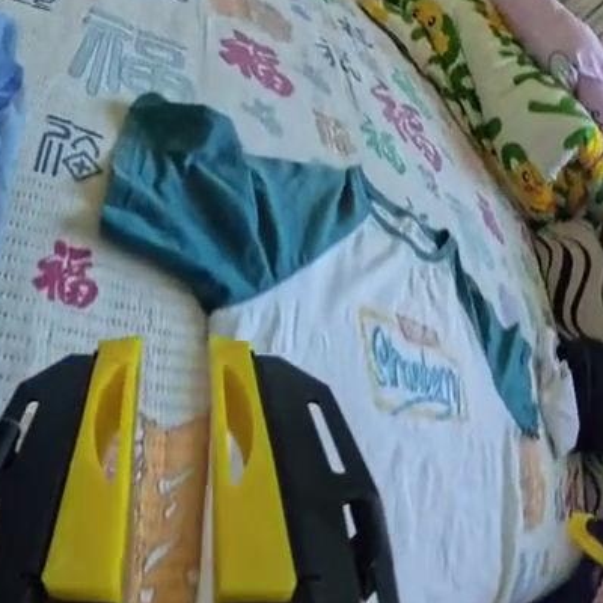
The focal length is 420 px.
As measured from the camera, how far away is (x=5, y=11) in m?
0.336

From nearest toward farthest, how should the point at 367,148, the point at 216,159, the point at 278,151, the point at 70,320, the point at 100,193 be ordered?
the point at 70,320 < the point at 100,193 < the point at 216,159 < the point at 278,151 < the point at 367,148

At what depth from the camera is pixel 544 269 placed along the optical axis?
1.321 meters

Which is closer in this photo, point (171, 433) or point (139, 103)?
point (171, 433)

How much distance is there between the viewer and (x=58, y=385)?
0.281 feet

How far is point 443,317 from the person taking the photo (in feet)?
2.122

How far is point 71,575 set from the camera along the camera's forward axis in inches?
2.02

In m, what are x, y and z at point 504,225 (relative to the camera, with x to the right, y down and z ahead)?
(0.589, -0.217, 1.175)

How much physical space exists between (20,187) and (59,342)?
13.5 cm

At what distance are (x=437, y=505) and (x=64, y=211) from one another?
511mm

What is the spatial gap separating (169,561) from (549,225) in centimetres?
154.5

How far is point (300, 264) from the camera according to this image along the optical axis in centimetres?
45.5

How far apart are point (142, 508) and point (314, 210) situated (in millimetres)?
377

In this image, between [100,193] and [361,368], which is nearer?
[100,193]

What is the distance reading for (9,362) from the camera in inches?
8.92

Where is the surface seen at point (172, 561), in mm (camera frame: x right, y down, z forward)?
(-82, 185, 254)

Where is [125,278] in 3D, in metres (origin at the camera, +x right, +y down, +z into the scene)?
(-0.137, -0.020, 0.314)

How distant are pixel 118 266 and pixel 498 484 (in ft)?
2.091

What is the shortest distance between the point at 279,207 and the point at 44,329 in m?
0.284

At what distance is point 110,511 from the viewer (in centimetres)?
6.4

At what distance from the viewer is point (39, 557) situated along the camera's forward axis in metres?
0.052

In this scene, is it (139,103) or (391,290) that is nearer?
(139,103)

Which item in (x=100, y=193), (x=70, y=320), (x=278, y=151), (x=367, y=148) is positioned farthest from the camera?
(x=367, y=148)
